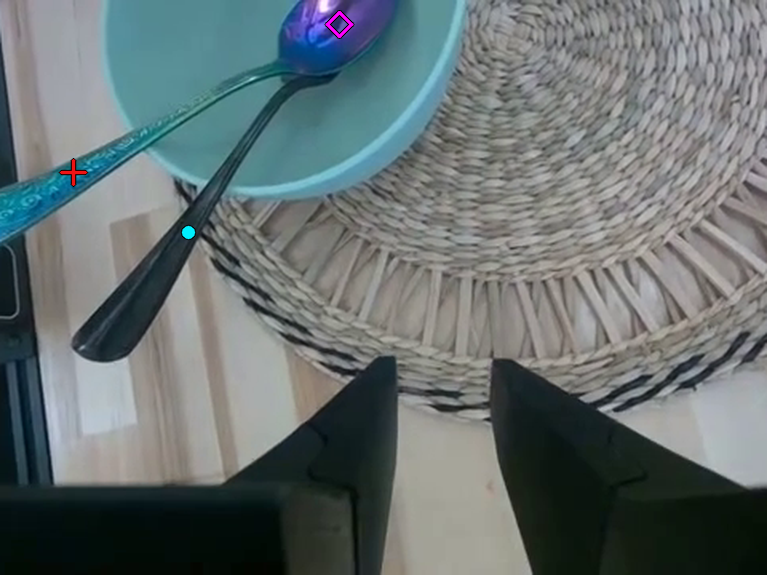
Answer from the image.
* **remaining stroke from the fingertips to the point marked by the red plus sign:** 0.093 metres
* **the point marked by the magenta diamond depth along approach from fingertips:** 0.155 metres
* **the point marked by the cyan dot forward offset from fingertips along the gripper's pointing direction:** 0.073 metres
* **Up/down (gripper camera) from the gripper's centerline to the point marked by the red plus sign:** up
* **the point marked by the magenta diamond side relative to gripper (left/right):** left
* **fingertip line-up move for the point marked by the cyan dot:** left 0.081 metres, then up 0.013 metres
